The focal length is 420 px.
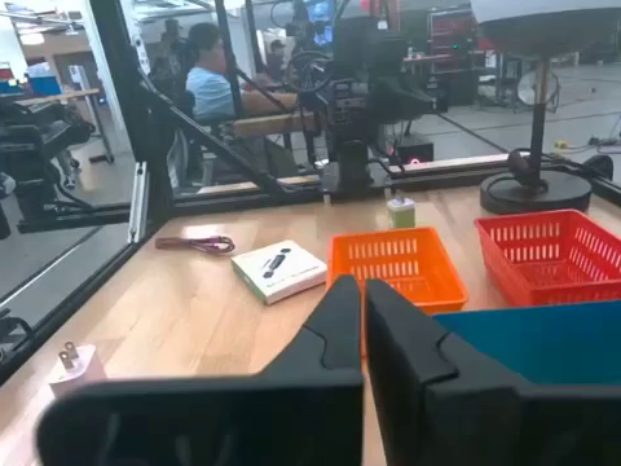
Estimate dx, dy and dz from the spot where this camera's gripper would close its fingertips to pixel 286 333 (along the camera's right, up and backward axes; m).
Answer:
(-0.039, -0.078, -0.300)

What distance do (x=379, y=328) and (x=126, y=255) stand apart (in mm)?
631

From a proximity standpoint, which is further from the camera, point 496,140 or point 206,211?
point 496,140

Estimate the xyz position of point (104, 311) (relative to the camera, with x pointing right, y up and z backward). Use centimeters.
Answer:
(-23.9, -9.1, -50.1)

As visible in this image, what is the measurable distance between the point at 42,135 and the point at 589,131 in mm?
4141

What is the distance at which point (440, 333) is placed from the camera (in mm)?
74

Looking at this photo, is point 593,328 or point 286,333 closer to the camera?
point 593,328

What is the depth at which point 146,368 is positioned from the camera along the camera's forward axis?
1.277 ft

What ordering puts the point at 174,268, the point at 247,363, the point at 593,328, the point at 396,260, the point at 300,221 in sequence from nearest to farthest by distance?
1. the point at 593,328
2. the point at 247,363
3. the point at 396,260
4. the point at 174,268
5. the point at 300,221

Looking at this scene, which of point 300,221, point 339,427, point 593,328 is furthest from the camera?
point 300,221

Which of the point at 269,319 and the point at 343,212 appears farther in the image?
the point at 343,212

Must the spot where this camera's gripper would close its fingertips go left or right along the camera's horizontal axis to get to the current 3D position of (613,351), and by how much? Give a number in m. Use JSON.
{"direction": "right", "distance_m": 0.194}

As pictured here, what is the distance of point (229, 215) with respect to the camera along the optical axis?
75.6cm

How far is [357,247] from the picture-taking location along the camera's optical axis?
0.46 m

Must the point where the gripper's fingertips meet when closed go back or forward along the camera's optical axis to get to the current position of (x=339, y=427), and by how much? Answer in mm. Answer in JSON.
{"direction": "back", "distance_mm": 72}

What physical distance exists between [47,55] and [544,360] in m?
4.62

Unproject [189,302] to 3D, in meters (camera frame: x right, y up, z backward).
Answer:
(-0.138, -0.079, -0.490)

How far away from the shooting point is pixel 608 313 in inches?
10.71

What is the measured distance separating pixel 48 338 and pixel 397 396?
0.50 meters

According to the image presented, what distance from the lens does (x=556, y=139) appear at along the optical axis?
3623 millimetres

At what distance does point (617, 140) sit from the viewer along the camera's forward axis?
3417mm

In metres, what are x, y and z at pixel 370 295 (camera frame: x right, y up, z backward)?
(0.013, -0.014, -0.092)

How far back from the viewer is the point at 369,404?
0.31 m

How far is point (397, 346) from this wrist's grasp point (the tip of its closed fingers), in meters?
0.04

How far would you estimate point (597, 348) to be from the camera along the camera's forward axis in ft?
0.92

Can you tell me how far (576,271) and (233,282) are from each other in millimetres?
383

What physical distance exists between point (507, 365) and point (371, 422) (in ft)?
0.34
